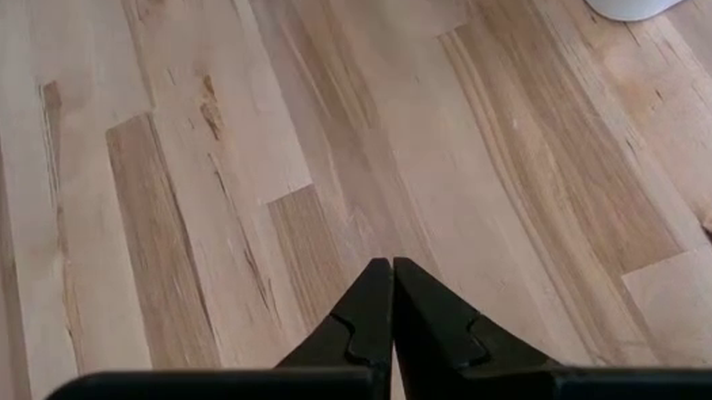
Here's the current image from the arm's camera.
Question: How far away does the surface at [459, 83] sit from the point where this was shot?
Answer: 10.3 inches

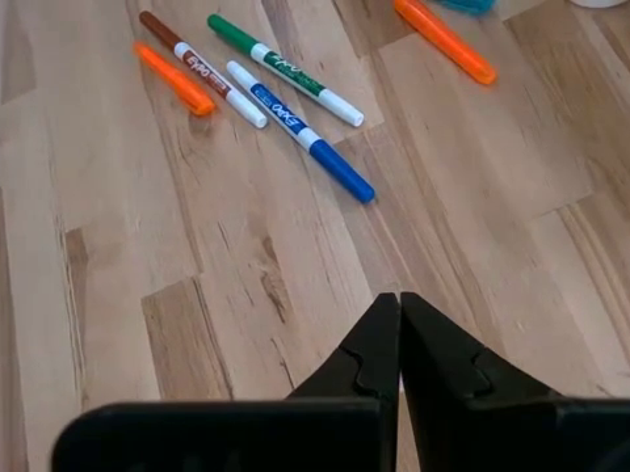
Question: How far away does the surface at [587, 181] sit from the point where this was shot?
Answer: 8.0 inches

